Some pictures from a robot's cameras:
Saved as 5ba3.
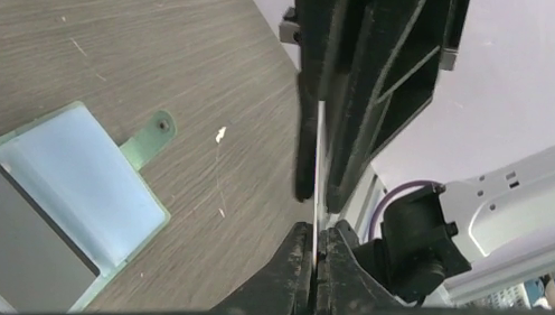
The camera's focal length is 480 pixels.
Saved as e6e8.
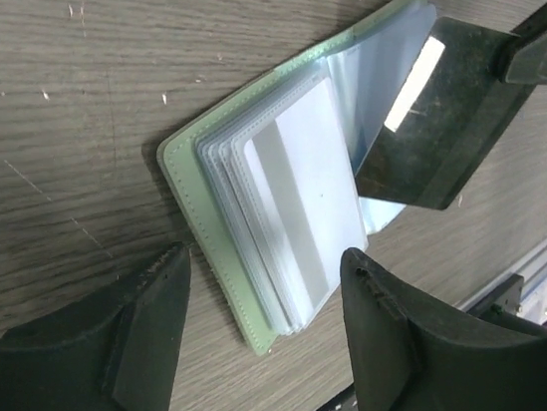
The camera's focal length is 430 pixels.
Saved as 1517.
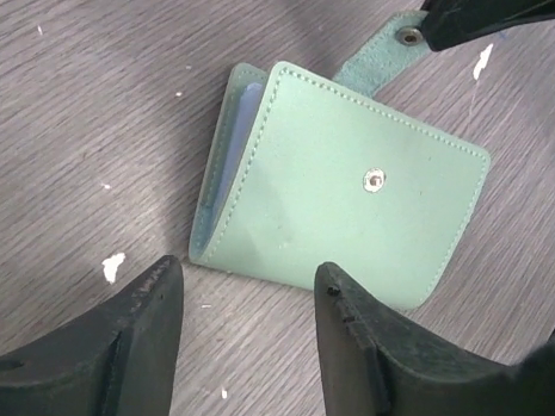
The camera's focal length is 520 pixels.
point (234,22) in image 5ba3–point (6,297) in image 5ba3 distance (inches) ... 18.1
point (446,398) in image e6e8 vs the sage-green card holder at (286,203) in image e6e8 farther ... sage-green card holder at (286,203) in image e6e8
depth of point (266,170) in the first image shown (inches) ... 20.4
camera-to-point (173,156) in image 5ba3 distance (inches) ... 16.1
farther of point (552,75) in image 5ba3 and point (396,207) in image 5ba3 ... point (552,75) in image 5ba3
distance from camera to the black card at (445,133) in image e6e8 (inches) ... 7.1
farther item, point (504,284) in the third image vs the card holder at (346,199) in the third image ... point (504,284) in the third image
